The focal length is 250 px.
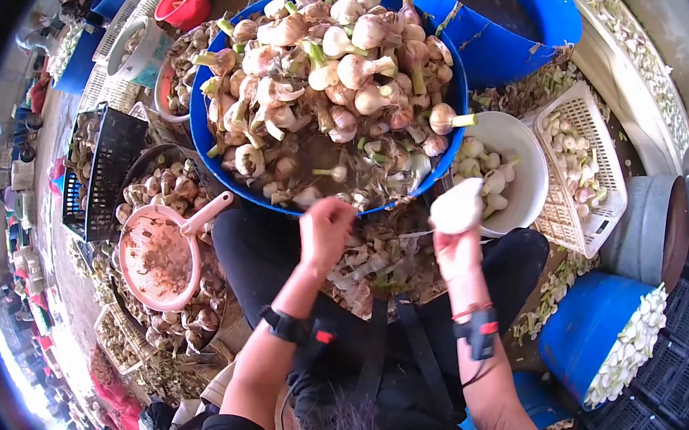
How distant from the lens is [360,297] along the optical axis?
0.580 m

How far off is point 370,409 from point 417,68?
57.6 centimetres

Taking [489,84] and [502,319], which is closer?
[502,319]

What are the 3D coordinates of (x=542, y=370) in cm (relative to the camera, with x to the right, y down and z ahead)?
(110.0, 90.6, 89.8)

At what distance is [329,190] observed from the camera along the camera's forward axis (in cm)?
52.9

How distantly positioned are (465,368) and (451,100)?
50.4 cm

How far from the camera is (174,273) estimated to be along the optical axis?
50.1cm

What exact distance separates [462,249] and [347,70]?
329 mm

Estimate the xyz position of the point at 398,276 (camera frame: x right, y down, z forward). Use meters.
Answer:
(0.129, 0.149, 0.592)

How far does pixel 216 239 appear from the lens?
0.432 m

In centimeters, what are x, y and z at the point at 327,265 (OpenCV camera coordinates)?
(-2.4, 7.0, 34.7)

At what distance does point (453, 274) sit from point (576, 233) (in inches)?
25.59

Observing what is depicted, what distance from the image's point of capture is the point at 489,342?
0.260 metres

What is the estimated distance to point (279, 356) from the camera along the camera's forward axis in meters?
0.298

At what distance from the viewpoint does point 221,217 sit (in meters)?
0.441

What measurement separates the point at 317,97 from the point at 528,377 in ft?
5.386

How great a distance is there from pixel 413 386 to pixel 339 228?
0.269 m

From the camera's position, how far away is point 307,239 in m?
0.360

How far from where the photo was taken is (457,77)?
1.421 feet
